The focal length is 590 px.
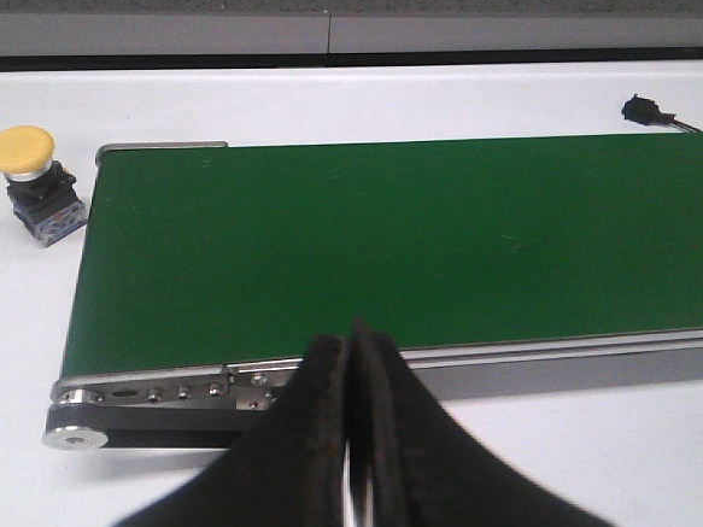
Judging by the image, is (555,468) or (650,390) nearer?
(555,468)

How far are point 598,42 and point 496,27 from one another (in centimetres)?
10.9

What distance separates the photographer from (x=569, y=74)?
0.55 m

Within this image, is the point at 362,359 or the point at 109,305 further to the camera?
the point at 109,305

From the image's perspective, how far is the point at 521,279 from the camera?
331mm

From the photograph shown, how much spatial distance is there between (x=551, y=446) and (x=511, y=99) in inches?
12.15

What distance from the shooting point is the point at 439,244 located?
34.1 cm

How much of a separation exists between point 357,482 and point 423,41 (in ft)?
1.61

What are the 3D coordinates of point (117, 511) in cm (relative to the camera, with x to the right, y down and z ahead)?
(-12.1, 12.8, 31.3)

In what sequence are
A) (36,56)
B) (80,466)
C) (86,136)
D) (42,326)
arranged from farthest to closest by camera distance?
(36,56), (86,136), (42,326), (80,466)

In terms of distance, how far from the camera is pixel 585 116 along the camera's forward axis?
0.52 metres

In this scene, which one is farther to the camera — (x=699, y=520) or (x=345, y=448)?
(x=699, y=520)

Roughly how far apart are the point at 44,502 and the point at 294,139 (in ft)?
0.98

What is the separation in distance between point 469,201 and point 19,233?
11.86 inches

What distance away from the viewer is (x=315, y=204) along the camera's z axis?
352 mm

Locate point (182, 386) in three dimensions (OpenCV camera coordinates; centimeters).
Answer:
(-8.1, 5.9, 28.7)

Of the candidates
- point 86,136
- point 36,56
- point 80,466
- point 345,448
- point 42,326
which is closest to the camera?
point 345,448

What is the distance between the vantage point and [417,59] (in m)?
0.55

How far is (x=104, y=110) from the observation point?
1.572 feet

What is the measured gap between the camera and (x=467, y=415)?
35.8 centimetres

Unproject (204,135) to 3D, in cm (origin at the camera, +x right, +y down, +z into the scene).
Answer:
(-11.8, -10.3, 47.2)

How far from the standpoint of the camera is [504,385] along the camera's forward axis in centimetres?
35.9

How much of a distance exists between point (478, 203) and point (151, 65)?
12.80 inches
